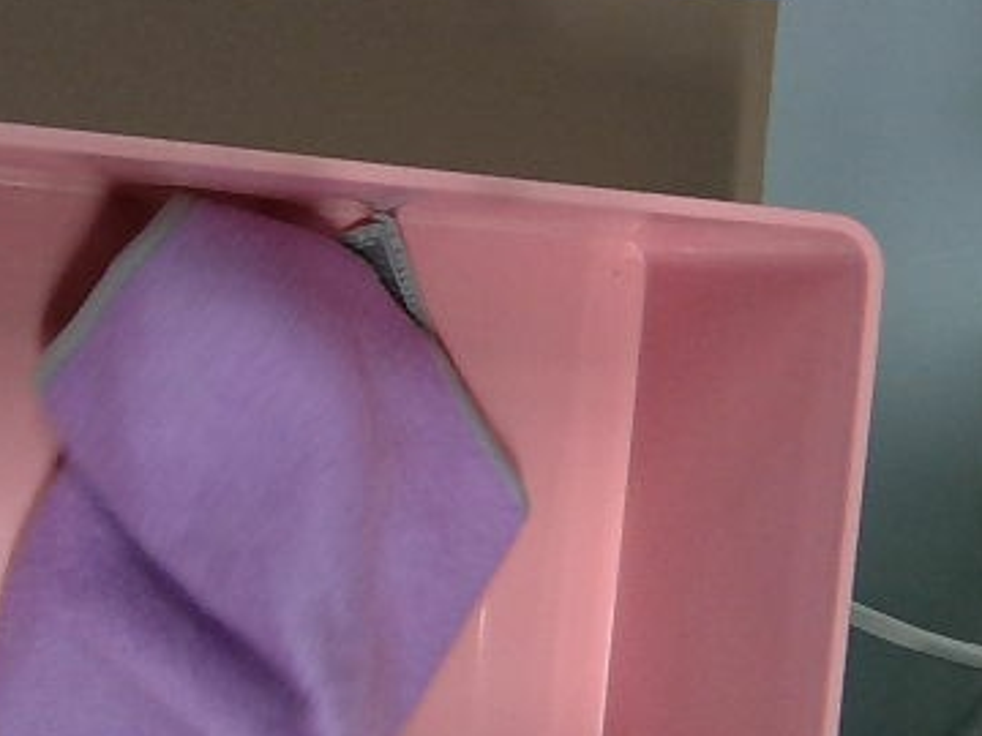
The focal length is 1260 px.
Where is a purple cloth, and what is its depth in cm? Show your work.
Position in the image: (276, 519)
Edges: (52, 486), (416, 701)
Size in pixels = √((416 - 52)² + (701 - 486)²) = 423 px
True size ≈ 11.4 cm
Depth = focal length × true size / size in pixels = 1260 × 11.4 / 423 = 34.0 cm
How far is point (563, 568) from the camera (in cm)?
39.3
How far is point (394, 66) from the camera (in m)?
0.37
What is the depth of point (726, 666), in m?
0.35
